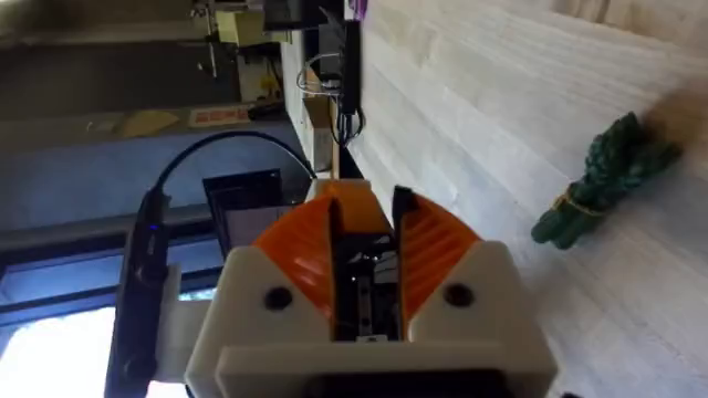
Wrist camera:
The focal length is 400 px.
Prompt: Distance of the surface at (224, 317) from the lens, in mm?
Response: 112 mm or so.

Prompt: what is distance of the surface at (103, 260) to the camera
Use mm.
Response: Its depth is about 2490 mm.

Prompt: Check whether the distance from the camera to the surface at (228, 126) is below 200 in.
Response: yes

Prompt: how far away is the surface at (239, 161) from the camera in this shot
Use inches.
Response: 98.8 in from the camera.

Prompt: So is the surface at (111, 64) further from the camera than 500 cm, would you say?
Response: no

